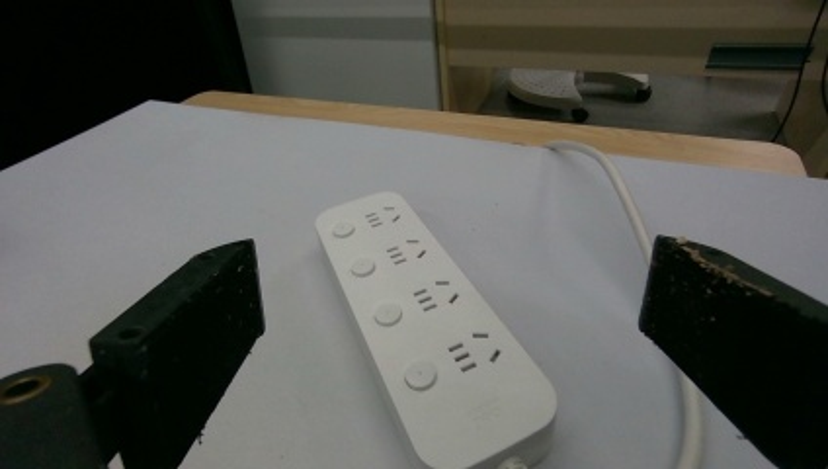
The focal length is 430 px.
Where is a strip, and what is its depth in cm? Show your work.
Position in the image: (430, 323)
Opposite edges: (375, 365), (488, 309)
Size in pixels = sqrt((488 - 375)^2 + (365 - 309)^2) = 126 px
Real size: about 6.6 cm
Distance = focal length * real size / size in pixels = 430 * 6.6 / 126 = 22.5 cm
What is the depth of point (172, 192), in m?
0.42
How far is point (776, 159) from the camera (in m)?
0.38
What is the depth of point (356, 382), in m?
0.23
